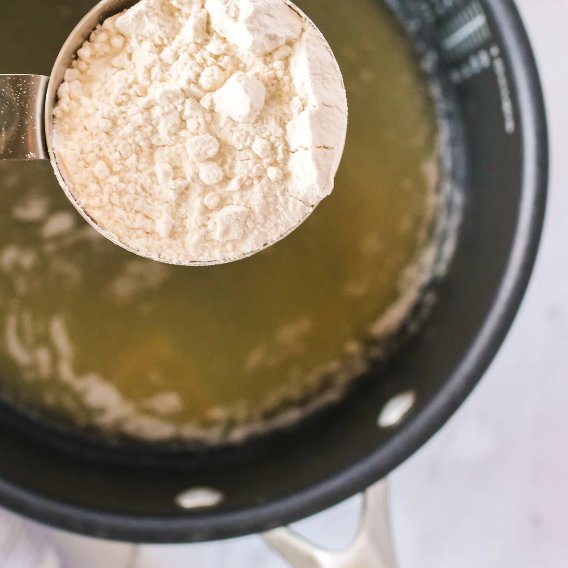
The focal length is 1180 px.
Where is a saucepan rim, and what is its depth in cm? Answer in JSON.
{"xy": [517, 245], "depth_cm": 31.9}
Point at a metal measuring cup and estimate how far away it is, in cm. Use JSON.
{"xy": [0, 106], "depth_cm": 28.8}
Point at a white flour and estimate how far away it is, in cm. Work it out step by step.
Position in the image: (200, 122)
Edge pixels: (72, 195), (328, 46)
Size in the image = sqrt((328 - 72)**2 + (195 - 46)**2) = 296 px
Actual size ~ 7.0 cm
Depth = focal length * actual size / size in the image = 1180 * 7.0 / 296 = 27.9 cm
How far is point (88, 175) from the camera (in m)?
0.28
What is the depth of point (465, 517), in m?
0.36
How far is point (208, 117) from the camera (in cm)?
27.4
